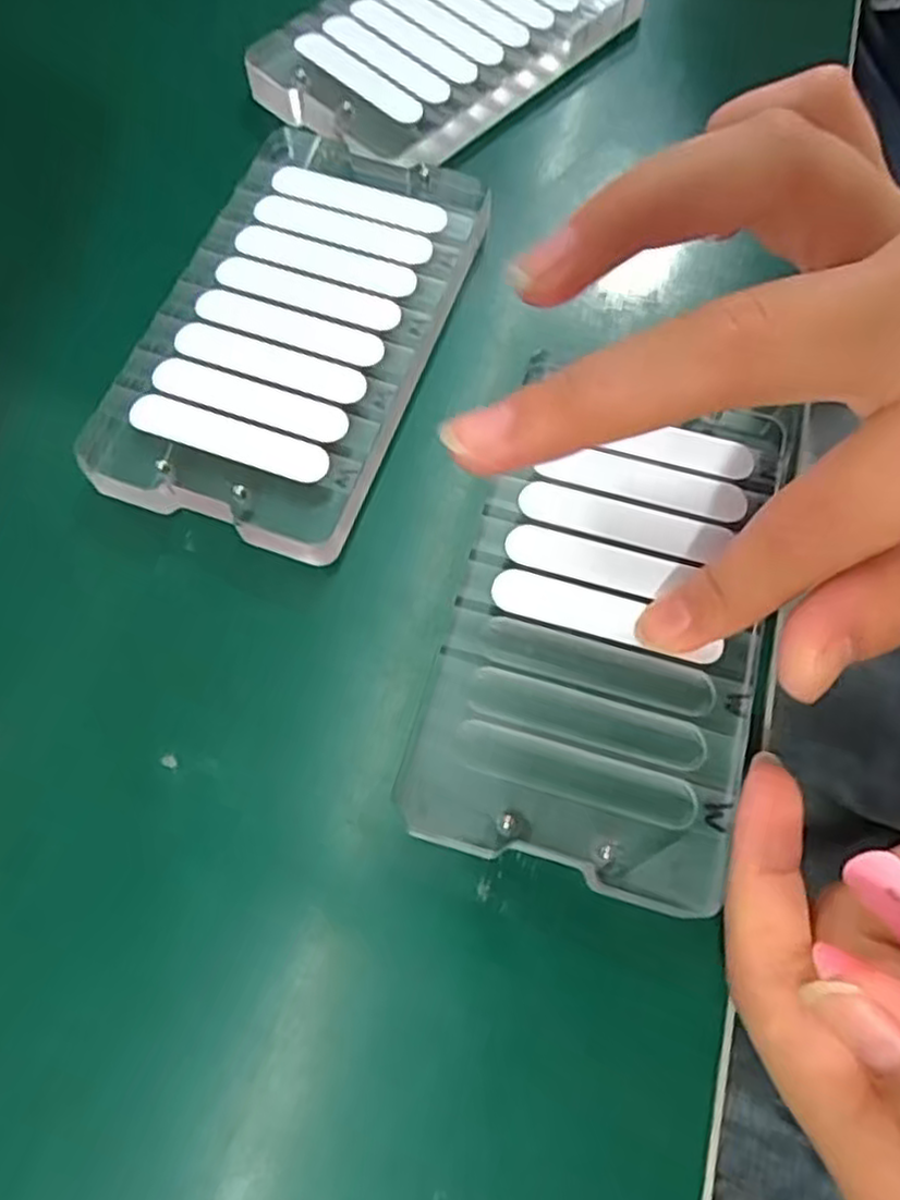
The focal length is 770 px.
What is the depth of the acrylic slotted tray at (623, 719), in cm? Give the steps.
Edges: (812, 408), (670, 916)
Physical size ≈ 11.8 cm
Apparent size = √((812 - 670)² + (916 - 408)²) = 527 px
Depth = focal length × physical size / apparent size = 770 × 11.8 / 527 = 17.2 cm
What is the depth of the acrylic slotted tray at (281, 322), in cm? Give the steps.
Edges: (333, 143), (162, 516)
Physical size ≈ 11.1 cm
Apparent size = √((333 - 162)² + (516 - 143)²) = 410 px
Depth = focal length × physical size / apparent size = 770 × 11.1 / 410 = 20.8 cm
